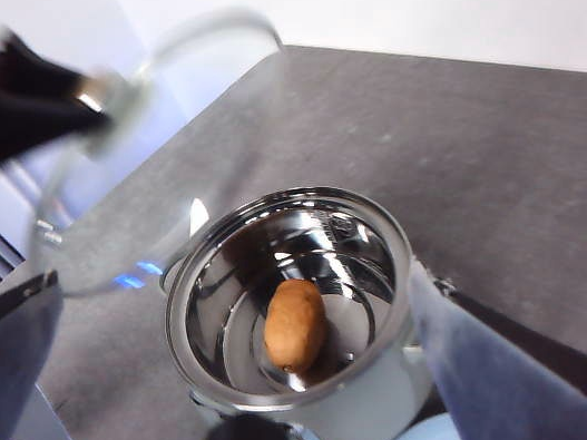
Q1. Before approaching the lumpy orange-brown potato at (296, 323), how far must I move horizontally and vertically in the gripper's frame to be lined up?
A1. 5.3 cm to the right, 20.8 cm down

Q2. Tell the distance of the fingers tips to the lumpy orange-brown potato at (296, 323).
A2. 34.0 cm

